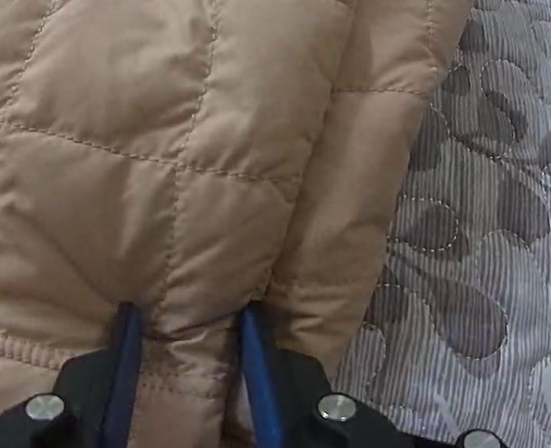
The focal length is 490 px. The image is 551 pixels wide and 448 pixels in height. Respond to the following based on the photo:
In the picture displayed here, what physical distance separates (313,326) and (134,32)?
0.091m

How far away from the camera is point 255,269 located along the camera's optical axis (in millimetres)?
118

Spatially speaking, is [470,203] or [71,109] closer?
[71,109]

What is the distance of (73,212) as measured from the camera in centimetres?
11.5

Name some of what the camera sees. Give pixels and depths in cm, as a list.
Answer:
- tan quilted jacket (34,96): 11.7 cm

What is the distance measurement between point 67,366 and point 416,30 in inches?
5.08

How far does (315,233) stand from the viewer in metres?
0.124

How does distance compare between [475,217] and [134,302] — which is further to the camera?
[475,217]

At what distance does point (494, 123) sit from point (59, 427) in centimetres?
15.6

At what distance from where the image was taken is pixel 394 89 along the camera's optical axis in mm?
130

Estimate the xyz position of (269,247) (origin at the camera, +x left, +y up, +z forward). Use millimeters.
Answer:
(1, -6, 119)

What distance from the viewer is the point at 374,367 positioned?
13.4cm

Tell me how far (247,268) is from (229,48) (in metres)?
0.056

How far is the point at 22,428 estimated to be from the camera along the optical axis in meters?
0.068

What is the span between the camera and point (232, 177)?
0.376ft

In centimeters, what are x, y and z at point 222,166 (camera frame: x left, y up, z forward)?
(1.3, 1.4, 11.5)

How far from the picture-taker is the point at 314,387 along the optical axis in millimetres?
90
